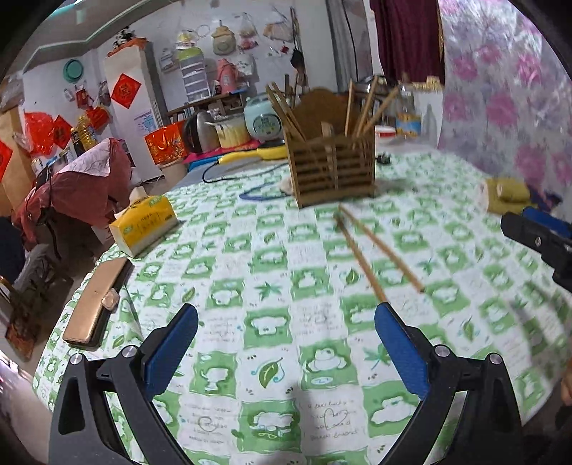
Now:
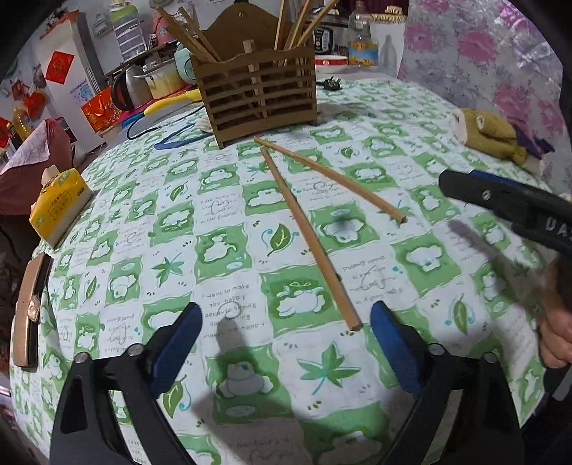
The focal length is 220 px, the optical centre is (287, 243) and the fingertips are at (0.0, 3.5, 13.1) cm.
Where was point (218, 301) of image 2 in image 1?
[310, 312]
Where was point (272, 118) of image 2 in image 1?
[341, 190]
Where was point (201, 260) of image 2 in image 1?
[296, 287]
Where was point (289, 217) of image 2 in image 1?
[357, 265]
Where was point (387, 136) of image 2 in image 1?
[425, 209]
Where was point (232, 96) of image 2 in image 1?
[313, 169]
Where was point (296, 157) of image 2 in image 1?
[360, 224]
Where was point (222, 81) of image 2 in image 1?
[307, 156]
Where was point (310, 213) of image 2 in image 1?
[371, 263]
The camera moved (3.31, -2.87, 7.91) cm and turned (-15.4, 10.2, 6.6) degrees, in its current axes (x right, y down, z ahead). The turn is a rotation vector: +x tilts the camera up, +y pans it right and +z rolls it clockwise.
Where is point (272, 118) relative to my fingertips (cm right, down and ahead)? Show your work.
Same point in image 1: (341, 190)
Lens distortion: too large to triangulate
Depth ≈ 25.1 cm
Right of the camera ≈ -1.9 cm
Down from the camera ≈ -16.2 cm
From the fingertips = (right, down, depth) − fingertips = (-1.9, -16.2, 25.1) − (0.0, 3.5, 13.1) = (-1.9, -19.7, 12.0) cm
Would the fingertips close on that exact spot? no
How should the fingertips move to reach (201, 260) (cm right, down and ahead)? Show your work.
Same point in image 1: (296, 287)
Lens distortion: too large to triangulate
Depth ≈ 15.4 cm
Right of the camera ≈ -6.4 cm
Down from the camera ≈ 1.3 cm
From the fingertips = (right, down, depth) − fingertips = (-6.4, 1.3, 15.4) − (0.0, 3.5, 13.1) = (-6.4, -2.2, 2.3) cm
Would the fingertips close on that exact spot? no
